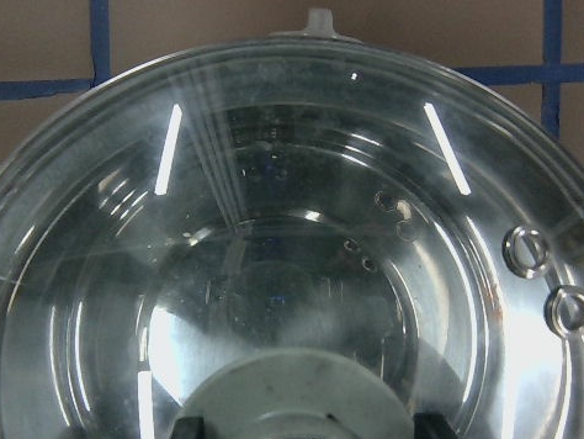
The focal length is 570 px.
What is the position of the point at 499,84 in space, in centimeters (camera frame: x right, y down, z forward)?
(11.1, -7.2, 31.5)

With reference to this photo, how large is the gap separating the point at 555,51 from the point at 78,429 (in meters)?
0.30

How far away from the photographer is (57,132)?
0.578 feet

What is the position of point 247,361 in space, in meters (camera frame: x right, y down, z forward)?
(-0.012, 0.038, 0.153)

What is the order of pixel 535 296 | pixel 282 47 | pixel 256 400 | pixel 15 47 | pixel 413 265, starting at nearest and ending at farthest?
pixel 256 400, pixel 282 47, pixel 535 296, pixel 413 265, pixel 15 47

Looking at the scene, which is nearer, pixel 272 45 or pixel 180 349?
pixel 272 45

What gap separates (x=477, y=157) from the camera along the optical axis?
196mm

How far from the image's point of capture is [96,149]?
0.19 m

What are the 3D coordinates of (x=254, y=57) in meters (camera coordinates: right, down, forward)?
(-0.012, -0.052, 0.184)

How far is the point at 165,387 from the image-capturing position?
21.9 centimetres

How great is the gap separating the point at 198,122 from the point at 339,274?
0.08 metres

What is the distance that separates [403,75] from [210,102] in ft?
0.21

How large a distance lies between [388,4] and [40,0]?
0.18 m

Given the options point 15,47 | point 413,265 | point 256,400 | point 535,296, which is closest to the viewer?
point 256,400

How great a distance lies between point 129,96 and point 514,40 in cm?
22.3

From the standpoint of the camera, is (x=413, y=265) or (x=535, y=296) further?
(x=413, y=265)

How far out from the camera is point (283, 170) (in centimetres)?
21.7

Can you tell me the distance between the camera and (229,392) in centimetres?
14.7

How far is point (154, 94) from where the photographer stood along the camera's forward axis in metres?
0.18

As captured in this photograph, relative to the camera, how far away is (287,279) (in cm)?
22.7

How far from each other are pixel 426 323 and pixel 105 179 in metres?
0.14

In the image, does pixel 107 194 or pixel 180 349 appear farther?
pixel 180 349

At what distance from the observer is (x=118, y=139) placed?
189 mm
